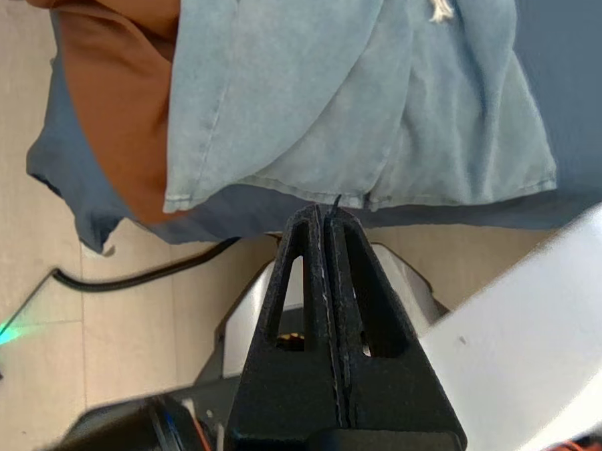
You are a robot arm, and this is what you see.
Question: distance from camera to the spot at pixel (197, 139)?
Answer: 44.1 centimetres

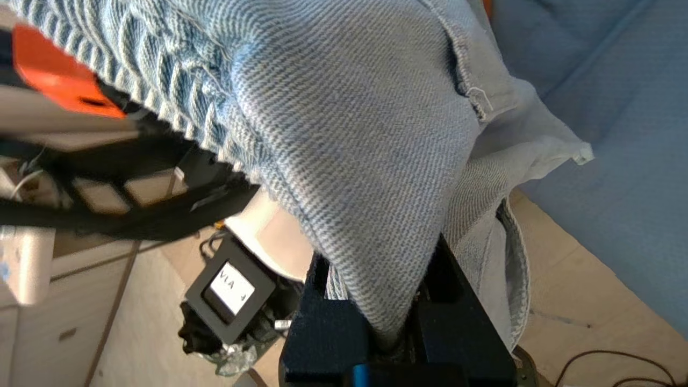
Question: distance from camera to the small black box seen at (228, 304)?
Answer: 54.5 centimetres

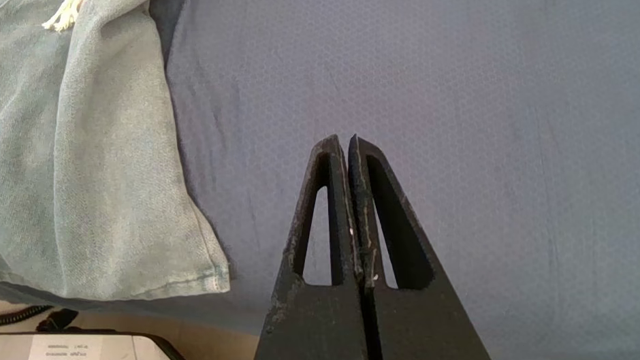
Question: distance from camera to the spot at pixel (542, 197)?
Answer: 34.4 centimetres

